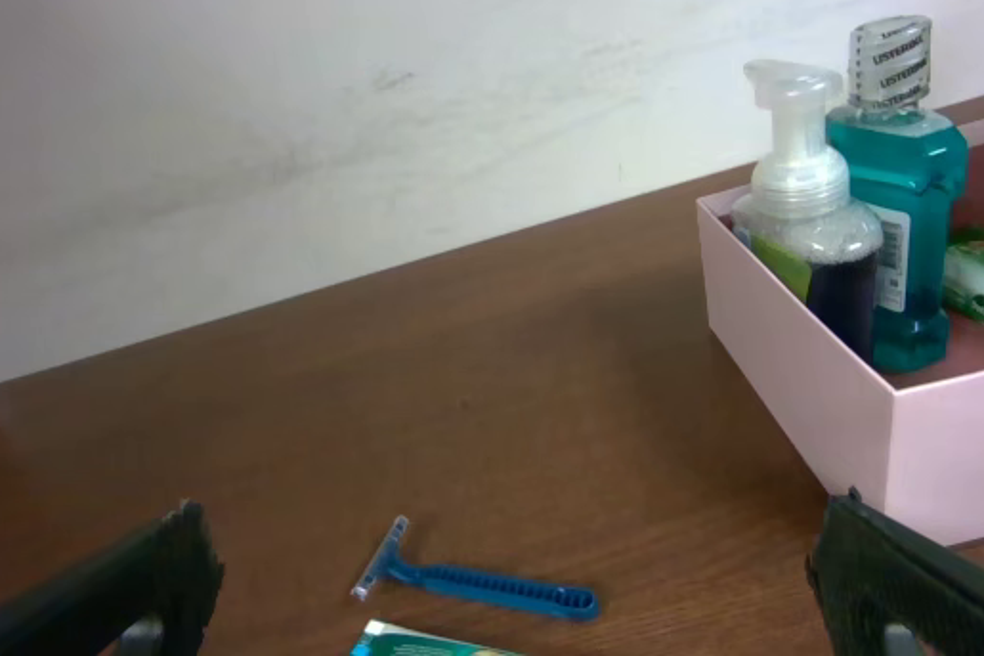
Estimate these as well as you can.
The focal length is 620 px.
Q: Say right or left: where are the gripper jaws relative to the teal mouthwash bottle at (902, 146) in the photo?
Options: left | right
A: left
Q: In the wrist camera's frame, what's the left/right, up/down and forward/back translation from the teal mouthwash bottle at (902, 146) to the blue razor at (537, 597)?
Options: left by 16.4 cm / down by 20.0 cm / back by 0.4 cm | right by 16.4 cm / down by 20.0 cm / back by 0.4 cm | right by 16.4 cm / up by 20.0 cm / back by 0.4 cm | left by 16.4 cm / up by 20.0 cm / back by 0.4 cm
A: left by 16.4 cm / down by 20.0 cm / back by 0.4 cm
